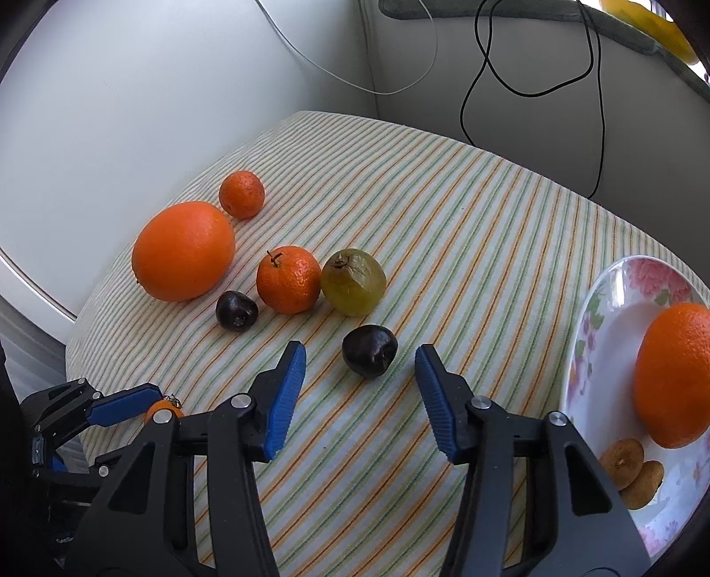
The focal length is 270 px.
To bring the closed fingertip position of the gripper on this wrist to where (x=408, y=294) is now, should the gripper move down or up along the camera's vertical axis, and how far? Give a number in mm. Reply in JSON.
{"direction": "up", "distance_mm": 30}

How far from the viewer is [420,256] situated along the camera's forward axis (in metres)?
0.16

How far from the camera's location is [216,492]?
40 mm

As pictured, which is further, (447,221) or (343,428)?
(447,221)

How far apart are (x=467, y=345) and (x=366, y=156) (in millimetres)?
181

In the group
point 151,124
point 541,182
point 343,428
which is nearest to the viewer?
point 343,428

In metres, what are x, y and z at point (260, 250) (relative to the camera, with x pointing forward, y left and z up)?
(0.183, 0.068, 0.022)

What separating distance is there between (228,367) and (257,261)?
0.246ft

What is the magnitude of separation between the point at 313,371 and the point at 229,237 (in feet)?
0.33

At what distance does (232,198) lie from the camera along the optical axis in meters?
0.19

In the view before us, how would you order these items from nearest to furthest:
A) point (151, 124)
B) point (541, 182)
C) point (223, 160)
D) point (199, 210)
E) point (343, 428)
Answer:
point (343, 428) → point (199, 210) → point (541, 182) → point (151, 124) → point (223, 160)

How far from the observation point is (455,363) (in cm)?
12.0

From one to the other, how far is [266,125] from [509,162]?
31.0 cm

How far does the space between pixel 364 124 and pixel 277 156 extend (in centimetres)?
10.0

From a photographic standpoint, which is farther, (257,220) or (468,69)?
(468,69)

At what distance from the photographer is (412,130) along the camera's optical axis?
24.4cm

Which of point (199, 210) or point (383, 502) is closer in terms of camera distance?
point (383, 502)

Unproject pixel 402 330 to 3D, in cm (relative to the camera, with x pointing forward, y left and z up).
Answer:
(13.5, -2.3, -2.4)

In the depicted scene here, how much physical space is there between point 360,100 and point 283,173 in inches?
12.41

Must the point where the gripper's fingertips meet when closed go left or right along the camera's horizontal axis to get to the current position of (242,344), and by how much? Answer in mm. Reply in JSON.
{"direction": "left", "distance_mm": 66}

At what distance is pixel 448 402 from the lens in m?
0.08

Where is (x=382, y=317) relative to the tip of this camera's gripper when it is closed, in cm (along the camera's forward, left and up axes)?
(1.1, -1.2, 1.8)

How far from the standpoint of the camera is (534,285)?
132 millimetres

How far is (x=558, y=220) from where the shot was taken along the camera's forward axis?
154mm

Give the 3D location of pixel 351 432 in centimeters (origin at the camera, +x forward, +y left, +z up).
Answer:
(11.0, 0.3, -6.7)

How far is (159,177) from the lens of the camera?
0.790 ft

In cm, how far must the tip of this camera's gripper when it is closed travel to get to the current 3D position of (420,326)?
3.4
